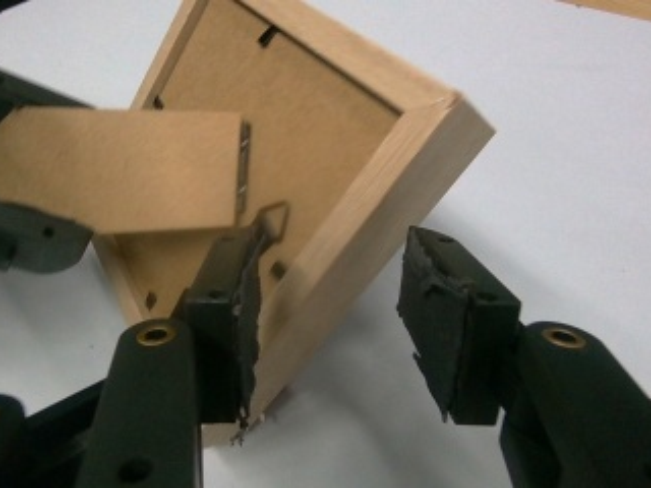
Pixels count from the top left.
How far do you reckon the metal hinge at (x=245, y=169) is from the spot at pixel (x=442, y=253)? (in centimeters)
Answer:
around 7.2 cm
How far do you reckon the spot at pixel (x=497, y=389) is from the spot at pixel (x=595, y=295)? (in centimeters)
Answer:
around 12.2 cm
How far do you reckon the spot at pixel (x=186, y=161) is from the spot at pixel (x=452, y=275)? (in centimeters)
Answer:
around 8.6 cm
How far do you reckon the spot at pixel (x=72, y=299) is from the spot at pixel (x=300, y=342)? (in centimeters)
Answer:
around 12.4 cm
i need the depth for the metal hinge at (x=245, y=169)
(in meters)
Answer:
around 0.136 m
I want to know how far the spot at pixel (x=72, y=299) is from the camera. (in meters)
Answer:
around 0.182 m
